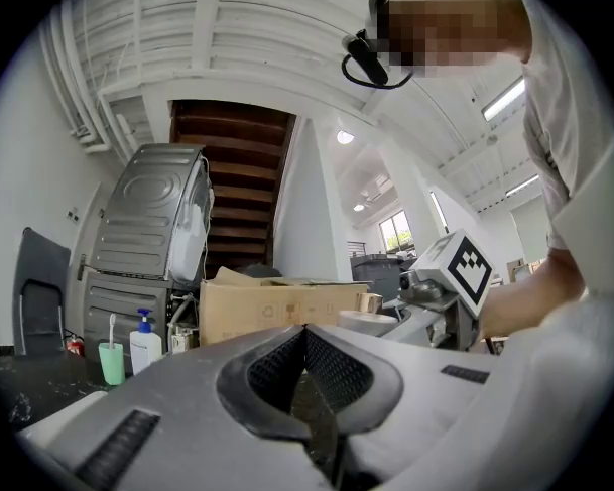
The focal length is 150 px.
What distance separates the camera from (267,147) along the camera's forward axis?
1498 millimetres

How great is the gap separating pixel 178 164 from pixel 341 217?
41.19 inches

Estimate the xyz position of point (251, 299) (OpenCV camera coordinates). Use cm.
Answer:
(-14.5, 14.4, 37.2)

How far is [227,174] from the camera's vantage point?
59.90 inches

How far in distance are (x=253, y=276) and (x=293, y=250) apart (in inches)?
18.48

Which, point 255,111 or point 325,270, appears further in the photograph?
point 255,111

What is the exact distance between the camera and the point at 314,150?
116.8 centimetres

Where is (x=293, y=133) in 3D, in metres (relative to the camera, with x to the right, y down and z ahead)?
(-0.142, -1.274, 1.492)

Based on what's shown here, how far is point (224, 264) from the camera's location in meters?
2.303

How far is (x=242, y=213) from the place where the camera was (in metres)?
1.900

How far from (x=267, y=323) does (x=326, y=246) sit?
621 millimetres

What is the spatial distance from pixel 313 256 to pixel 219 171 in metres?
1.416

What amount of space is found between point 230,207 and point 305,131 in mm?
1315

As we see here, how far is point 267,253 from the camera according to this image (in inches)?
91.65

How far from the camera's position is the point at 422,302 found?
134 mm

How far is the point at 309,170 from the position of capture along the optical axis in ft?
4.086

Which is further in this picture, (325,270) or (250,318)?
(325,270)

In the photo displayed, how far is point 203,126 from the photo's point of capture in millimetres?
1148

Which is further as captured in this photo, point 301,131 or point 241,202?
point 241,202

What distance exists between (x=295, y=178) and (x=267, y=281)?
1.183 metres

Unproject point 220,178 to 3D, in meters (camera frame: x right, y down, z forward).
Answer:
(-1.018, -0.788, 1.556)

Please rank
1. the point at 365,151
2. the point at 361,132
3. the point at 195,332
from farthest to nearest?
the point at 365,151 → the point at 361,132 → the point at 195,332

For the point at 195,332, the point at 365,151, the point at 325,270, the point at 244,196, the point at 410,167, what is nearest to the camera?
the point at 195,332
